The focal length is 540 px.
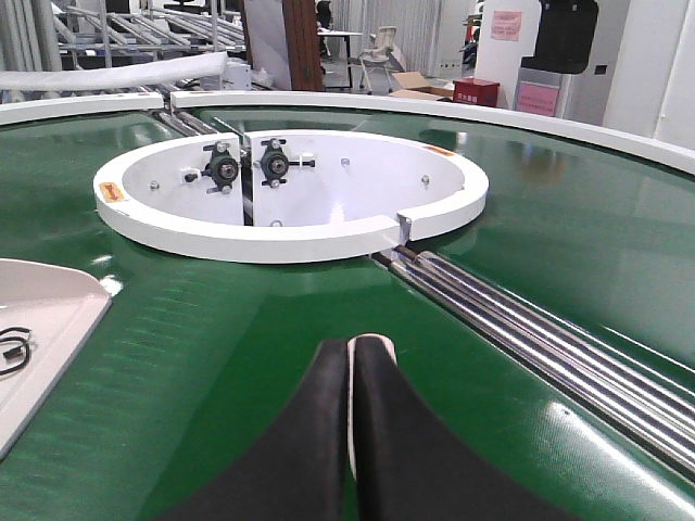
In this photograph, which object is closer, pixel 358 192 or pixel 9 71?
pixel 358 192

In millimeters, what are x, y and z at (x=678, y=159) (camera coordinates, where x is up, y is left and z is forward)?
(177, -697, 1141)

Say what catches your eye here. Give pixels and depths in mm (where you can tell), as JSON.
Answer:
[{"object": "red box", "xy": [476, 91]}, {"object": "pink notice", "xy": [506, 25]}, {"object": "cardboard box", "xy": [416, 79]}, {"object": "chair", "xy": [383, 66]}, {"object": "dark brown wooden post", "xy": [302, 42], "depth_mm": 2001}]

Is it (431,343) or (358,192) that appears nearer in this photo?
(431,343)

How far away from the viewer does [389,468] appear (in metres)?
0.070

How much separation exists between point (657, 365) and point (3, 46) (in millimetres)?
2521

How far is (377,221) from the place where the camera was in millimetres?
701

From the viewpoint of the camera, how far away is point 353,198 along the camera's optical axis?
1.172 m

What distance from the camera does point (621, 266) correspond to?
0.702 metres

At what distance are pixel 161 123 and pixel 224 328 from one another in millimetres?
997

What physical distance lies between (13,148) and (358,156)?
2.292 feet

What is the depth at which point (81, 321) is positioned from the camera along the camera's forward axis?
523 mm

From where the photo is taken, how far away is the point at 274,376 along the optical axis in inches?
18.36

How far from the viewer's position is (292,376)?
468 mm

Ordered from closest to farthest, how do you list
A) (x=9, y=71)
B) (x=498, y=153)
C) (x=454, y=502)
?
1. (x=454, y=502)
2. (x=498, y=153)
3. (x=9, y=71)

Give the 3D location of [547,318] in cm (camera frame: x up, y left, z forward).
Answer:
(-8.1, -21.5, 57.8)

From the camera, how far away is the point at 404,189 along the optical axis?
1.112 m

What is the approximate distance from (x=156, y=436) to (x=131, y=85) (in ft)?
5.645
